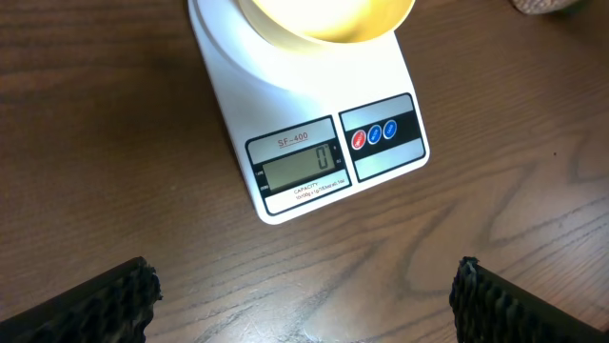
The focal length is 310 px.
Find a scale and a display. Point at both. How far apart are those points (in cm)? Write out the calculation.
Scale: pixel (320, 109), depth ~ 22.5 cm
Display: pixel (307, 163), depth ~ 22.3 cm
Gap in the image plane ~ 4.1 cm
Depth gap = 22.5 - 22.3 = 0.2 cm
Straight-line distance = sqrt(gap in the image plane**2 + depth gap**2) = sqrt(4.1**2 + 0.2**2) = 4.1 cm
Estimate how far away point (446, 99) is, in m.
0.288
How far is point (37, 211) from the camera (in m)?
0.189
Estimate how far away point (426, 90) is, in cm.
28.2
